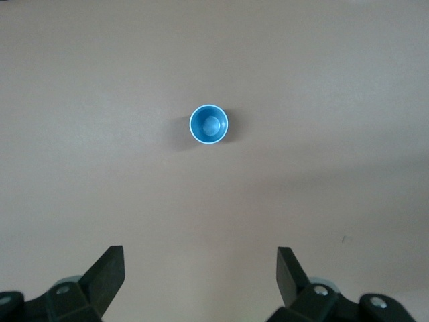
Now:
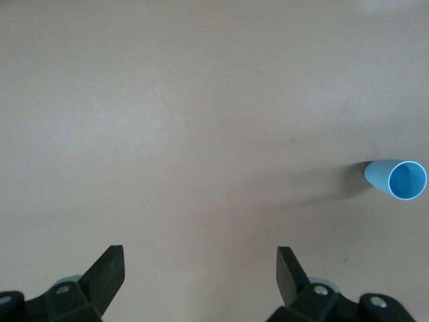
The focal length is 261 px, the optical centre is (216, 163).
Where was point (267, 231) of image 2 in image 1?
[268, 213]
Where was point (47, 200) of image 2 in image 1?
[56, 189]
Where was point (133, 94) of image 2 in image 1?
[135, 85]
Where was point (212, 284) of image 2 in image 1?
[217, 267]
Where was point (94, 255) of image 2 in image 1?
[102, 242]
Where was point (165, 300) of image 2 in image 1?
[172, 284]
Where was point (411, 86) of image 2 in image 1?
[399, 68]
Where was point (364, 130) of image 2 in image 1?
[357, 112]
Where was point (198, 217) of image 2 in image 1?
[201, 201]
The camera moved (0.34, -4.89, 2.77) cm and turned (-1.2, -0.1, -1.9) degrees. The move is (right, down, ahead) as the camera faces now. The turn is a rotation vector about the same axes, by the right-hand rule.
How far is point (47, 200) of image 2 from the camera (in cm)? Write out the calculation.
In image 1: (56, 189)
Lens distortion: small
With the camera's turn undone = (56, 189) rotated by (1.2, 0.1, 1.9) degrees = (56, 178)
Shift in y = 178 − 200 = -22 px
Pixels from centre = 178 − 163 = 15 px
Depth = (focal length × move down − pixels from centre × move ahead) ÷ shift = (261 × (-4.89) − 15 × 2.77) ÷ (-22) = (-1276.29 − 41.55) ÷ (-22) = -1317.84 ÷ (-22) = 59.9 cm
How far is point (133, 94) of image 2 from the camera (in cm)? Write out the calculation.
In image 1: (135, 85)
Lens distortion: small
With the camera's turn undone = (135, 85) rotated by (1.2, 0.1, 1.9) degrees = (138, 76)
Shift in y = 76 − 94 = -18 px
Pixels from centre = 76 − 163 = -87 px
Depth = (focal length × move down − pixels from centre × move ahead) ÷ shift = (261 × (-4.89) − (-87) × 2.77) ÷ (-18) = (-1276.29 − (-240.99)) ÷ (-18) = -1035.3 ÷ (-18) = 57.5 cm
